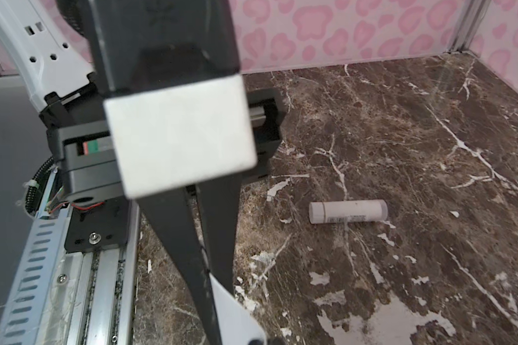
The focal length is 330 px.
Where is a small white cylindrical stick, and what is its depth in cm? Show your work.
Pixel: (348, 212)
Edges: (308, 213), (387, 210)
Span in the image = sqrt((387 - 308)^2 + (213 - 210)^2) = 79 px
True span: about 10.1 cm
Distance = focal length * true span / span in the image = 330 * 10.1 / 79 = 42.2 cm
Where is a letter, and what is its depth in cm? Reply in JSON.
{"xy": [236, 320], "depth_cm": 13.2}
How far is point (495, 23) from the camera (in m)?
0.728
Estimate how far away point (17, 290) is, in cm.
36.1
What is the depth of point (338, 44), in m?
0.772
